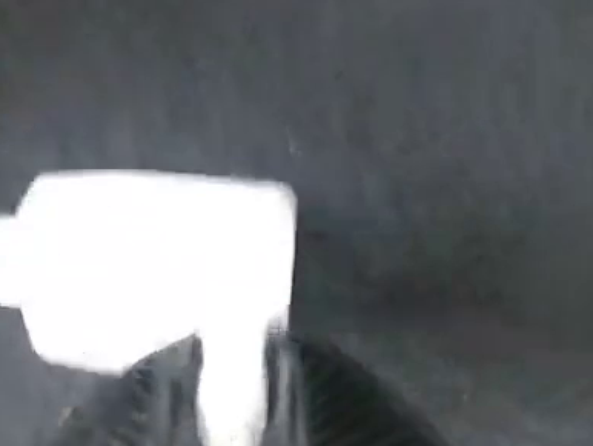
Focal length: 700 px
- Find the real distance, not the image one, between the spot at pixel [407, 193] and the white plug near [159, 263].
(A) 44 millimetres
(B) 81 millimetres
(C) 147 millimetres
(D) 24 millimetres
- (A) 44 millimetres
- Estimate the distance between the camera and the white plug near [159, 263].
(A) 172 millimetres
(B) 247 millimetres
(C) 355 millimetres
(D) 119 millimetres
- (D) 119 millimetres
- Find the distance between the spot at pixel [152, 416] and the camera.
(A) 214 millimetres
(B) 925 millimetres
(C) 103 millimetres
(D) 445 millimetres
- (C) 103 millimetres
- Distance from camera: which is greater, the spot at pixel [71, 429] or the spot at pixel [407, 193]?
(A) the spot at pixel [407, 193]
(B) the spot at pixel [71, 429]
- (A) the spot at pixel [407, 193]
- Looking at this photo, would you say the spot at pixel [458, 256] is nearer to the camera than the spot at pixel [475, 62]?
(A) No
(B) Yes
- (A) No
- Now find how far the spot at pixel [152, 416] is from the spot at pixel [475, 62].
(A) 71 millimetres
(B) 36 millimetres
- (A) 71 millimetres
